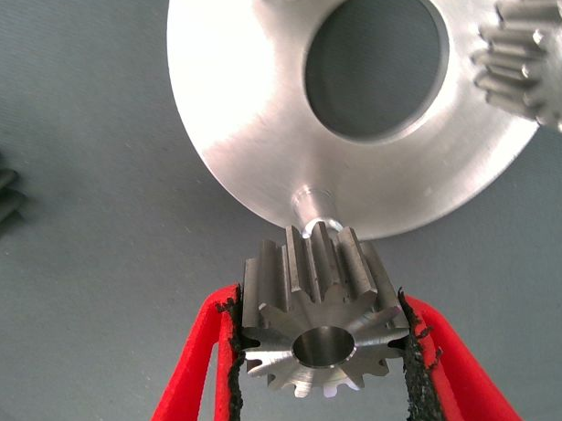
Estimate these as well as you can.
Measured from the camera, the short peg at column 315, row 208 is 0.131 m away.
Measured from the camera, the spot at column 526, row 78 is 0.106 m away.
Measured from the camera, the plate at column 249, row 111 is 0.127 m away.
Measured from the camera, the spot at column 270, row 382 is 0.090 m away.
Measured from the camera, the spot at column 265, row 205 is 0.146 m away.
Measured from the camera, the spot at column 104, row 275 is 0.166 m away.
